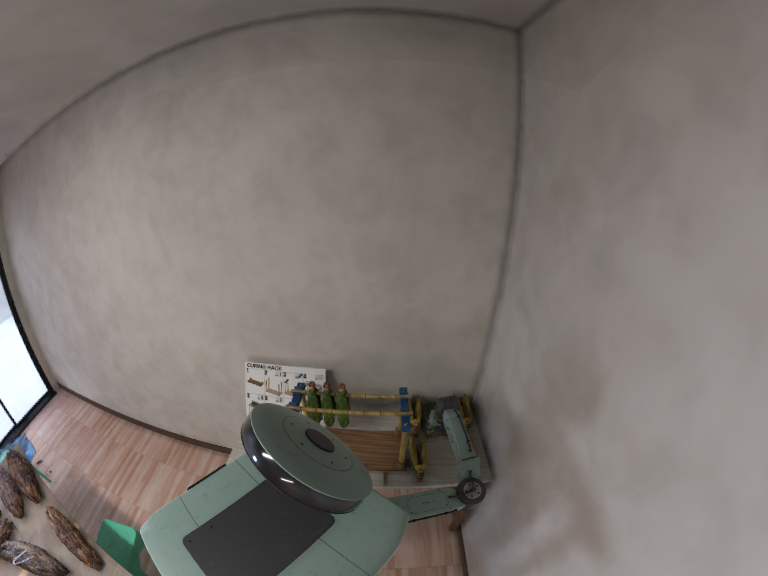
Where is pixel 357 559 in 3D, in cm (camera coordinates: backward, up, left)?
(-33.5, -45.8, 4.5)

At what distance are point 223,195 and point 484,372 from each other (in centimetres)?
143.1

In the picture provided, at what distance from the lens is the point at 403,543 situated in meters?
1.25

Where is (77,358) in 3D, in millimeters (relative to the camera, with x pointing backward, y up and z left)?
(-1469, -623, 2709)

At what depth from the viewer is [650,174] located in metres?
0.36

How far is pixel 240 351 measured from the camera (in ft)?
4.38

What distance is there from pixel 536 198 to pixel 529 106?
0.36 m

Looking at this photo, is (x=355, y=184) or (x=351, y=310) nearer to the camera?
(x=355, y=184)

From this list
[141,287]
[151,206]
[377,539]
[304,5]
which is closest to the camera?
[377,539]

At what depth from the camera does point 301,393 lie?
3.549 ft

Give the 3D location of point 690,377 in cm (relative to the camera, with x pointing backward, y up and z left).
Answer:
(-27.0, -14.9, -51.1)

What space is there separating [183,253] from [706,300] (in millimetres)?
1702

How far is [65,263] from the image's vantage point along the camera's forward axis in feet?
3.69

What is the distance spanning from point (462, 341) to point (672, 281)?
3.312 ft

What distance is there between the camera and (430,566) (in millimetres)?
1094

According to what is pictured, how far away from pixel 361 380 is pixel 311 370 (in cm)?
25.6

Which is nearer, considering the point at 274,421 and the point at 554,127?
the point at 274,421

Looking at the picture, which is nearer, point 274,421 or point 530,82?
point 274,421

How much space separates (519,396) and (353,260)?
82.7cm

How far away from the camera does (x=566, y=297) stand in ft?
2.30

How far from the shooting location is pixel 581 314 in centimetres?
62.6

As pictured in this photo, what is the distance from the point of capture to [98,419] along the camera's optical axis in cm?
159.9

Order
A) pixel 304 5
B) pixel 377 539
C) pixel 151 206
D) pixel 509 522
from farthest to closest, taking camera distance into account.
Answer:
1. pixel 151 206
2. pixel 509 522
3. pixel 304 5
4. pixel 377 539
